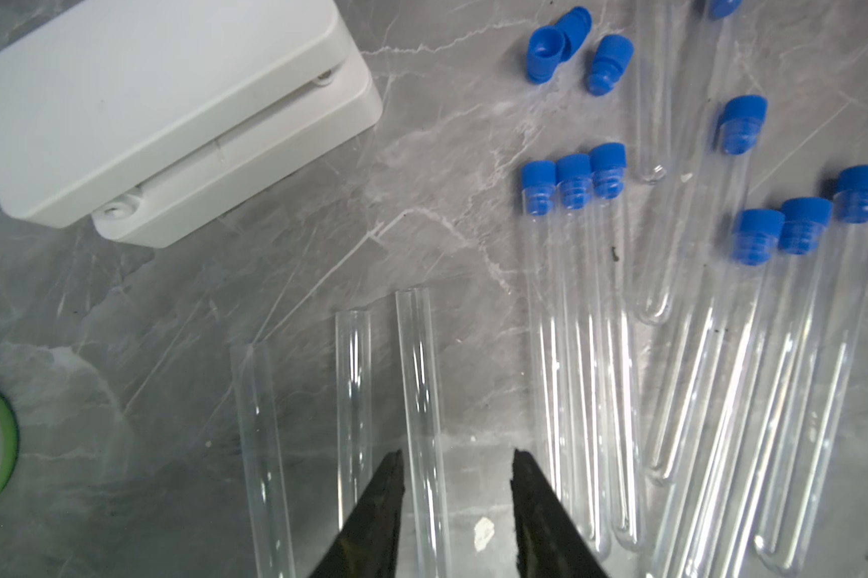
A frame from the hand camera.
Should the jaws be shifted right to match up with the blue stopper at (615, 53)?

Yes

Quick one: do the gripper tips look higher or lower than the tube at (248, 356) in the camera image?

Lower

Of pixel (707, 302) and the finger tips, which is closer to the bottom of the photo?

The finger tips

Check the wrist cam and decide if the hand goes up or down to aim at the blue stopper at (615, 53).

Up

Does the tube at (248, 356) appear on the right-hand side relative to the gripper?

No

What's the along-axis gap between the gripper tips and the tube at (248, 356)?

7.0 cm

